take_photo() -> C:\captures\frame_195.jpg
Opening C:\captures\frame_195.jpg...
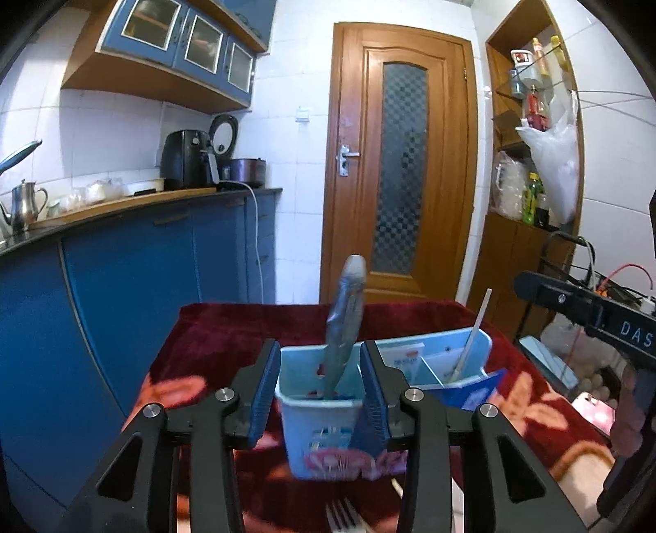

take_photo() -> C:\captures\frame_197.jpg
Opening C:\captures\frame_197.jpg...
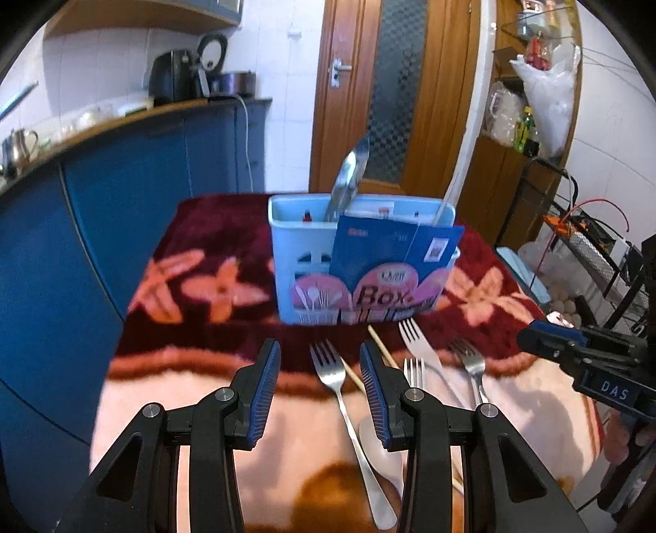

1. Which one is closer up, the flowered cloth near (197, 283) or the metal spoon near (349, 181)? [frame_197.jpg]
the metal spoon
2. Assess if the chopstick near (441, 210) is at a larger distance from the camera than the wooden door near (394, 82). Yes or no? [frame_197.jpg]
no
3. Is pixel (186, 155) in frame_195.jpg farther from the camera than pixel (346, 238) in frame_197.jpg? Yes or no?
yes
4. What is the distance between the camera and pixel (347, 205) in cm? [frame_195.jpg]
135.8 cm
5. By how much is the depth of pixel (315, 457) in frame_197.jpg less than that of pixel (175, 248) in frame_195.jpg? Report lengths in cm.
51.3 cm
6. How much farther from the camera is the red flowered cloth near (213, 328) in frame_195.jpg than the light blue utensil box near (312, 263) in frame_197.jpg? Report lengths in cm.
16.8 cm
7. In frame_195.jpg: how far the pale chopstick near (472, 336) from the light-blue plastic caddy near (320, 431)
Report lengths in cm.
16.6 cm
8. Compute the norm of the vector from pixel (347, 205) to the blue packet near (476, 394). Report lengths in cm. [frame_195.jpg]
131.1 cm
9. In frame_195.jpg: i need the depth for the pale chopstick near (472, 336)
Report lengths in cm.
21.1 cm
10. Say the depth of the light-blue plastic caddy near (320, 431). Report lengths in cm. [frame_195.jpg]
14.7 cm
